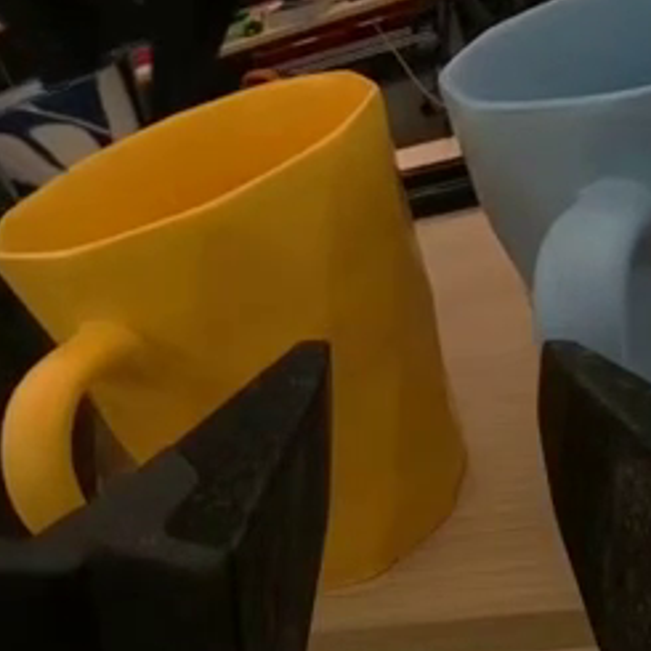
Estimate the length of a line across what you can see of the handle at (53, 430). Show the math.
True span ≈ 3.6 cm
Edge pixels: (23, 521), (90, 322)
Apparent span = √((90 - 23)² + (521 - 322)²) = 210 px
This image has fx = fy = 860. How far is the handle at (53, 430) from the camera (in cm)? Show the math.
Distance from the camera = focal length · true span / apparent span = 860 · 3.6 / 210 = 14.7 cm
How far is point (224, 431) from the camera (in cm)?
7.8
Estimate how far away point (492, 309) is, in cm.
29.4
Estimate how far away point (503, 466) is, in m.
0.218
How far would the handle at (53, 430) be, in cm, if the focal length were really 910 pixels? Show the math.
Distance from the camera = focal length · true span / apparent span = 910 · 3.6 / 210 = 15.6 cm
